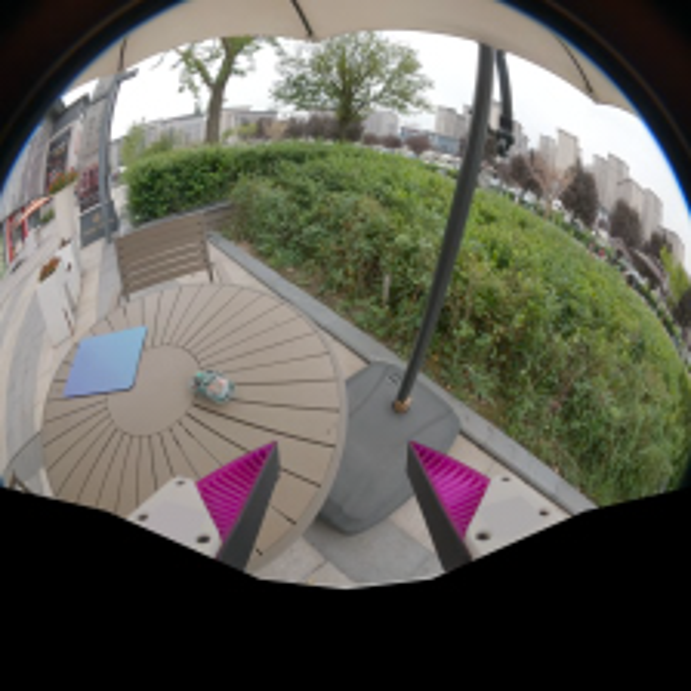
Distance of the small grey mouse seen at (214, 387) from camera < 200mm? no
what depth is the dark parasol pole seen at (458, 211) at 615mm
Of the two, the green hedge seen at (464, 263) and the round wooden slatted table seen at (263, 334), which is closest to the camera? the round wooden slatted table
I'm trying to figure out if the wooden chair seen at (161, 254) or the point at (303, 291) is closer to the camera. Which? the wooden chair seen at (161, 254)
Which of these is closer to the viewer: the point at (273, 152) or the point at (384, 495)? the point at (384, 495)
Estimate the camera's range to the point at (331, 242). 2042mm
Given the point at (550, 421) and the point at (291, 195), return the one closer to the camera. the point at (550, 421)
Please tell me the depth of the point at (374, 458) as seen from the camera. 1095mm
